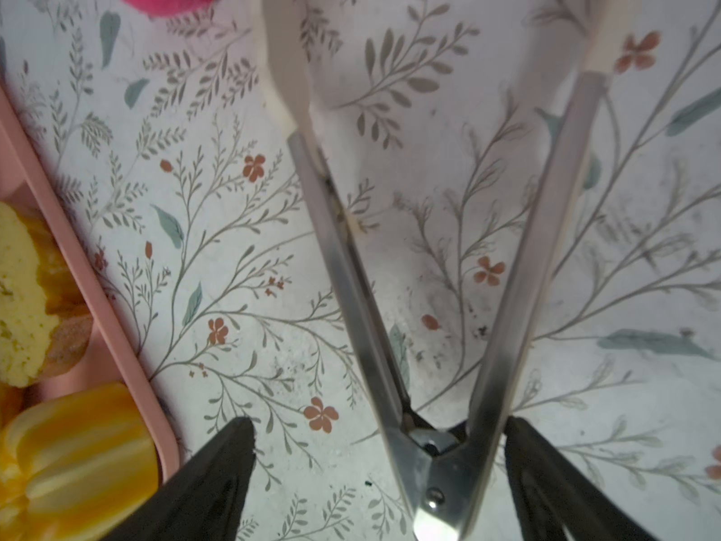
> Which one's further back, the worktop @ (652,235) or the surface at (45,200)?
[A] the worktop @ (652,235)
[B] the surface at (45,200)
B
